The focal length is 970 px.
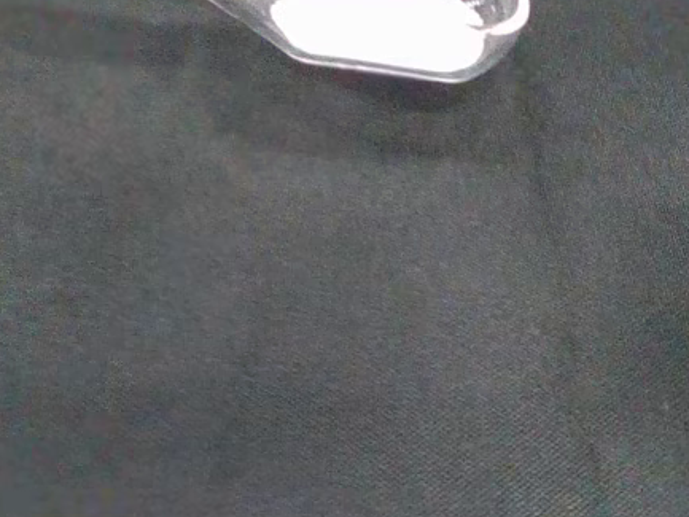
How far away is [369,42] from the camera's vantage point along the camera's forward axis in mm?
202

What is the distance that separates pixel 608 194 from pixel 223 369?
8.9 centimetres

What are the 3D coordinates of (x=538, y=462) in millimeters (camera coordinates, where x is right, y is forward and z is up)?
(33, 165, -35)

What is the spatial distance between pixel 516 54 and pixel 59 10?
10.2 centimetres

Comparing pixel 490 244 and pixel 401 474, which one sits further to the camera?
pixel 490 244

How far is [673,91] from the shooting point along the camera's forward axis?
0.221m

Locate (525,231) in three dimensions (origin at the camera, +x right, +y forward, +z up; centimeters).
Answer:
(3.6, 19.3, 0.5)

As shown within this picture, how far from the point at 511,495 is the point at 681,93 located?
10.9 centimetres

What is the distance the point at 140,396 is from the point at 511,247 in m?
0.077

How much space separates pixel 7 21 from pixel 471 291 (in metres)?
0.114

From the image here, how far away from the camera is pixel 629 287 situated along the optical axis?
0.188 m

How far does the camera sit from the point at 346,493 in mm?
158

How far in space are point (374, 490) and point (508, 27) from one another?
100mm

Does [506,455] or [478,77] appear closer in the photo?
[506,455]

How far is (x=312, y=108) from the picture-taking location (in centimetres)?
20.5

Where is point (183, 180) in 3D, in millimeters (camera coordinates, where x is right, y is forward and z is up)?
(-31, 190, 15)

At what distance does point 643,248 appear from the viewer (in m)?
0.194

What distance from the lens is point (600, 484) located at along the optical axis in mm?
164

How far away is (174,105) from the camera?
0.201 metres

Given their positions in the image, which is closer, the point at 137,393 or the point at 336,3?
the point at 137,393

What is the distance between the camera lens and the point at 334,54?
0.664 ft
